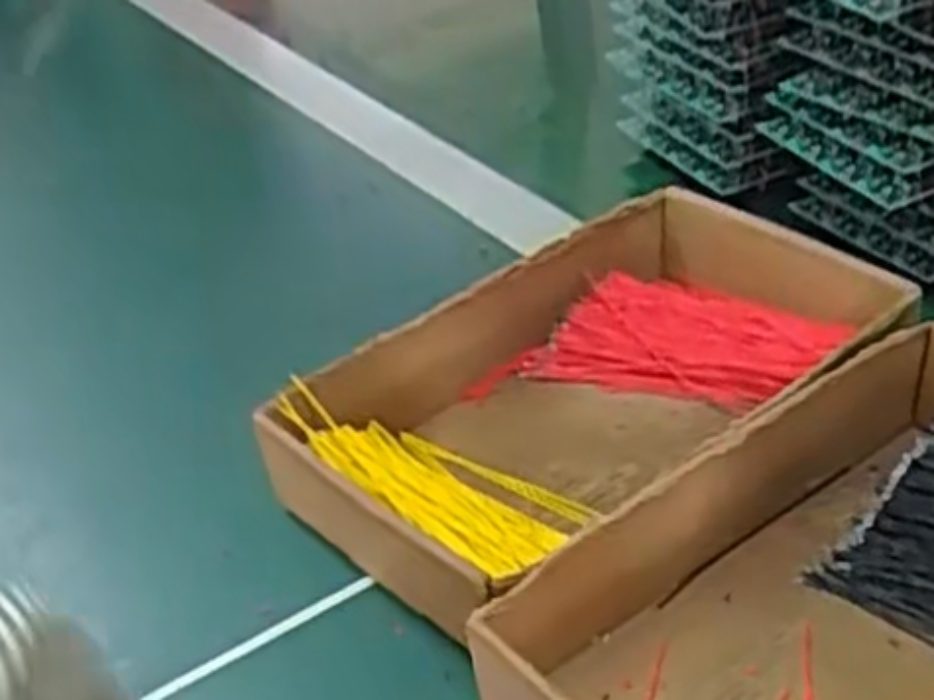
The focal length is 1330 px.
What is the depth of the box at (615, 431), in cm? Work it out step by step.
Endpoints: (330, 545), (780, 226)
Real size: about 21.9 cm
Apparent size = sqrt((780 - 330)^2 + (545 - 226)^2) = 552 px
Depth = focal length * real size / apparent size = 1330 * 21.9 / 552 = 52.8 cm
